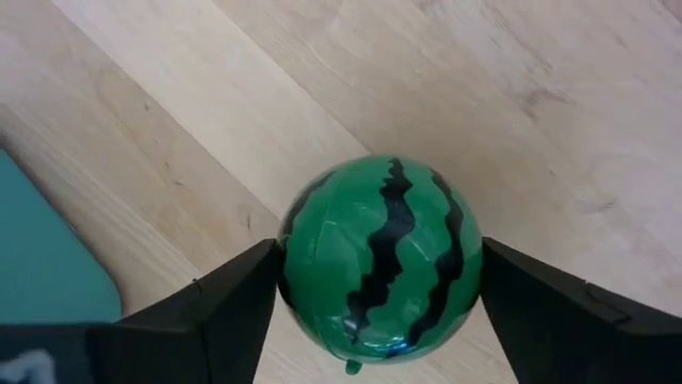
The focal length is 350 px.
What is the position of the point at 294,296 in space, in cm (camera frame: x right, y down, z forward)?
(-1.2, 2.6, 8.7)

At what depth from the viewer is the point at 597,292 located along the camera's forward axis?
0.068 metres

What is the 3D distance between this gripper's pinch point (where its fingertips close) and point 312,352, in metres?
0.074

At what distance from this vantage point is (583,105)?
0.360 ft

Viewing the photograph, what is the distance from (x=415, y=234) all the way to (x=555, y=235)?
73 millimetres

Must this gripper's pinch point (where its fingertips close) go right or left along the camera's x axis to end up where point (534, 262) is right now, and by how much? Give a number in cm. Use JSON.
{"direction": "right", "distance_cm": 3.7}

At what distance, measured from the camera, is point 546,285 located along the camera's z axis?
72 mm

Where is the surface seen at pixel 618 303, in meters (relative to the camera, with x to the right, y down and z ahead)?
(0.052, 0.021, 0.064)

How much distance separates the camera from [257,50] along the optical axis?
127 millimetres

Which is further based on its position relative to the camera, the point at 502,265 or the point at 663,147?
the point at 663,147

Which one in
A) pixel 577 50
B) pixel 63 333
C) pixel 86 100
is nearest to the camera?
pixel 63 333

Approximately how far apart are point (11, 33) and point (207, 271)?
131mm

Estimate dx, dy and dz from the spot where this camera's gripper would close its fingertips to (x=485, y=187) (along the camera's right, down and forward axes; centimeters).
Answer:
(4.0, -2.1, 1.3)

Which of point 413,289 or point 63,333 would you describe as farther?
point 413,289

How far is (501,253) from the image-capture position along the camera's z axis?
3.54 inches

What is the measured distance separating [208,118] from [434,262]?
0.346 ft

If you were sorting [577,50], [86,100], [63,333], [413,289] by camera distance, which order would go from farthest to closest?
[86,100]
[577,50]
[413,289]
[63,333]

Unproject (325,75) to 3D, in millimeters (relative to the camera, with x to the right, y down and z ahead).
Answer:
(-6, -43, 124)

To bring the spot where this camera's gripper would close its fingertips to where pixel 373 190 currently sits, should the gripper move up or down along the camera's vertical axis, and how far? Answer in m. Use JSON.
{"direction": "up", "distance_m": 0.019}

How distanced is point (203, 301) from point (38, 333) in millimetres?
31

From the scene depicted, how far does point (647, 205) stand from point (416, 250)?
0.301 ft

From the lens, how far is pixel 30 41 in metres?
0.144

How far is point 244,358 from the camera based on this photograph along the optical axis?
7.7 centimetres

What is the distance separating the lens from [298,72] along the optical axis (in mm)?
125

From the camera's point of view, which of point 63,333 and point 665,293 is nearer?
point 63,333

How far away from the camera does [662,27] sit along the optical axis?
0.331 feet

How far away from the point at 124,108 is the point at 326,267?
0.120 m
